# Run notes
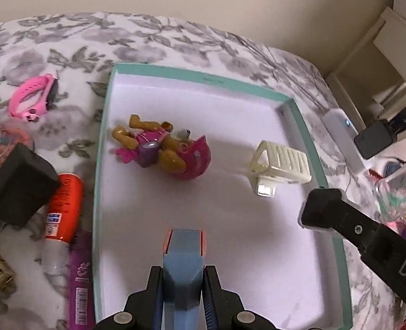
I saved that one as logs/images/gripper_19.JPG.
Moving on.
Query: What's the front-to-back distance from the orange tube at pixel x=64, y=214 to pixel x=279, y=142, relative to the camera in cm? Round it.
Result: About 14 cm
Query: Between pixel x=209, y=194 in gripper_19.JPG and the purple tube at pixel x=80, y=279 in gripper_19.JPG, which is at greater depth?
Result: Pixel x=209, y=194 in gripper_19.JPG
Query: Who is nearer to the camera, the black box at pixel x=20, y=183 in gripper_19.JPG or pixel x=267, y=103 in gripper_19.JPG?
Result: The black box at pixel x=20, y=183 in gripper_19.JPG
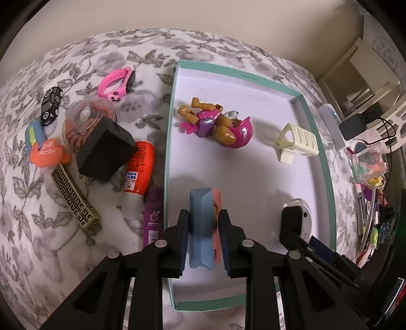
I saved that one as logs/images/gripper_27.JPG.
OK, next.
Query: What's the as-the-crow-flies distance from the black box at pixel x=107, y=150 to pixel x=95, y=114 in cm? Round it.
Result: About 7 cm
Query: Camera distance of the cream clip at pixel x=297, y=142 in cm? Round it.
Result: About 15 cm
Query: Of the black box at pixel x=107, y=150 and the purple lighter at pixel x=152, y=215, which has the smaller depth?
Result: The black box
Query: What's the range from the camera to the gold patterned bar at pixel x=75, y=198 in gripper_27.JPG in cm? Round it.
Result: About 12 cm
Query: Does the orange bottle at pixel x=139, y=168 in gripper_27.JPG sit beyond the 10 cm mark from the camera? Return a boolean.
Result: True
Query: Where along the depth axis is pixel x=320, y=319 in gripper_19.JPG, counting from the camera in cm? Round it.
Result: About 19 cm
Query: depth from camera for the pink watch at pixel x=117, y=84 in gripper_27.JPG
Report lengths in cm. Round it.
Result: About 18 cm
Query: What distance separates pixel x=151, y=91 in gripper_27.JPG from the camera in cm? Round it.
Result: About 19 cm
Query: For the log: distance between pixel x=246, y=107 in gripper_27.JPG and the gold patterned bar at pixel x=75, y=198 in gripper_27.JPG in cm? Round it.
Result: About 25 cm
